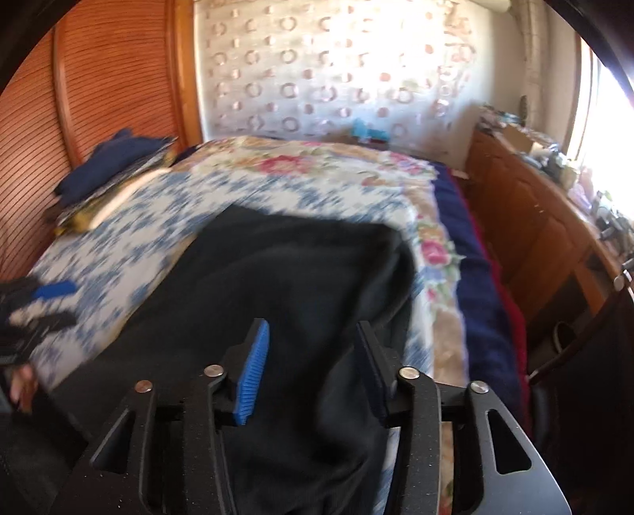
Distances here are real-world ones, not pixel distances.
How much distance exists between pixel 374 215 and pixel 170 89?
136.9 cm

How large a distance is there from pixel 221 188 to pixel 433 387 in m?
0.417

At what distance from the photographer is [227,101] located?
179.0cm

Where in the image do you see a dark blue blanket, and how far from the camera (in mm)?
[476, 277], 606 mm

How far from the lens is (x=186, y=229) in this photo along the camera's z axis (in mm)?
310

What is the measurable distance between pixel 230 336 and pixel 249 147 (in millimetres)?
1324

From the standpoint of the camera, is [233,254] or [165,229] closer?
[233,254]

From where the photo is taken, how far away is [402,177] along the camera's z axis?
3.459 ft

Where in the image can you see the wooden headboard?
(111, 79)

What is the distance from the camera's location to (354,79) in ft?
4.934

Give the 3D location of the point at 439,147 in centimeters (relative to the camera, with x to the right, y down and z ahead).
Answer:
(108.9, -98.1, 168.7)

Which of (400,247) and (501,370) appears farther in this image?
(501,370)

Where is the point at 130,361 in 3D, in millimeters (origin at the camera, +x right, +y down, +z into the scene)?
(-163, 89, 163)

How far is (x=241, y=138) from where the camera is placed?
135.3 centimetres

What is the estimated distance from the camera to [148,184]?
0.428m

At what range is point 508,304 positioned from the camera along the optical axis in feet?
1.684

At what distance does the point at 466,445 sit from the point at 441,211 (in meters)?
0.966

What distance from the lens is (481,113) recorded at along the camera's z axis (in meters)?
1.339

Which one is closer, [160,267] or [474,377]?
[160,267]
